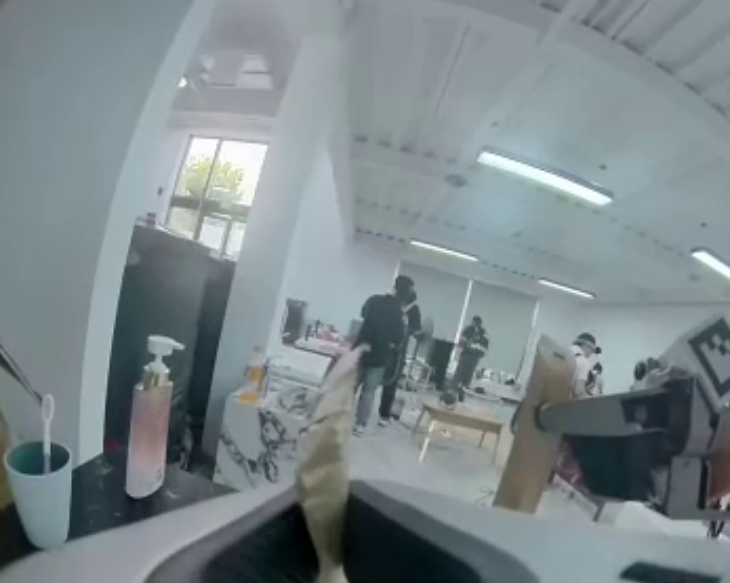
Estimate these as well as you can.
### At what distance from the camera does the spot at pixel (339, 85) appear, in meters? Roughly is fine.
1.69 meters, roughly.

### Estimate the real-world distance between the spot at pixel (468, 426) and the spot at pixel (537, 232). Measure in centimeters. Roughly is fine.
roughly 268 centimeters

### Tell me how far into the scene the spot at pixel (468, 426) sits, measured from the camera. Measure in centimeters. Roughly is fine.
It's about 324 centimeters away.

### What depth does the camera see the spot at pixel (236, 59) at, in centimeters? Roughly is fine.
Looks like 231 centimeters.

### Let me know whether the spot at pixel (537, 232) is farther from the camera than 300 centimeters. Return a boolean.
True

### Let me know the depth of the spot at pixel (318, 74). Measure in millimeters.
Maybe 1544 millimeters.

